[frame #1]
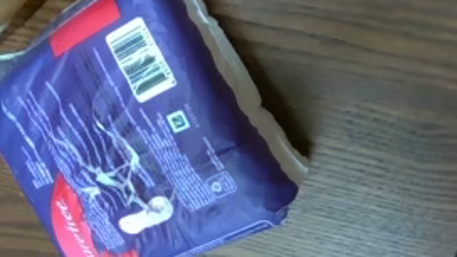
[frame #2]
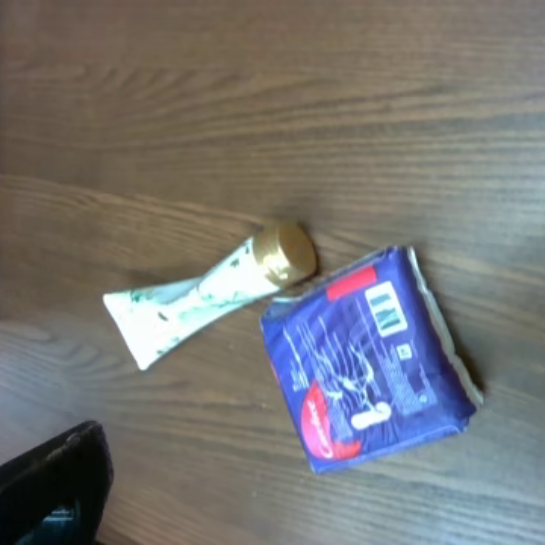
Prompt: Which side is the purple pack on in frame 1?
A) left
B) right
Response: A)

